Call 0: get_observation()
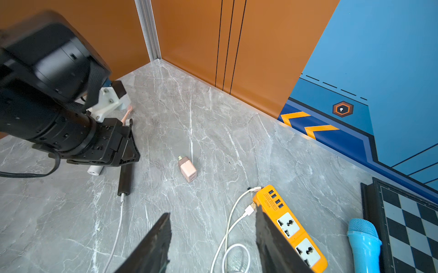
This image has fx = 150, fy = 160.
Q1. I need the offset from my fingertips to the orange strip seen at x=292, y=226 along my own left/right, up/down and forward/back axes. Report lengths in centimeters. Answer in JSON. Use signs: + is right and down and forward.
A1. {"right_cm": 15.5, "down_cm": 20.9, "forward_cm": 13.7}

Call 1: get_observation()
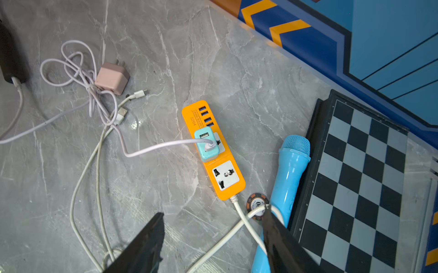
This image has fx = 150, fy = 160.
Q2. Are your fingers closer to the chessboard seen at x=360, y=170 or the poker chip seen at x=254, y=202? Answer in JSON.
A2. {"answer": "poker chip"}

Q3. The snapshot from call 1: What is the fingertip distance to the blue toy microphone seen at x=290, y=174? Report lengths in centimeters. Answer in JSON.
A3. {"answer_cm": 19.6}

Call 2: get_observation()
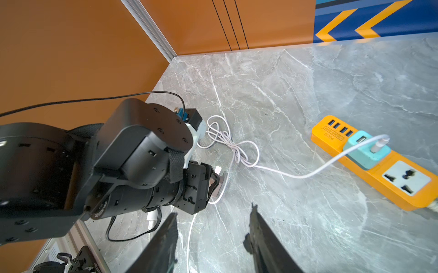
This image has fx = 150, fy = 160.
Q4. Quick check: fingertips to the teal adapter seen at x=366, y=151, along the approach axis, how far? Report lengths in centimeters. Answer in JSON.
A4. {"answer_cm": 11.3}

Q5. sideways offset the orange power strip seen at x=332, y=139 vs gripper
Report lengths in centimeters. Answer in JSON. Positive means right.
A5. {"right_cm": 20.4}

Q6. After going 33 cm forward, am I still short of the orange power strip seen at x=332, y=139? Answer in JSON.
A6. {"answer": false}

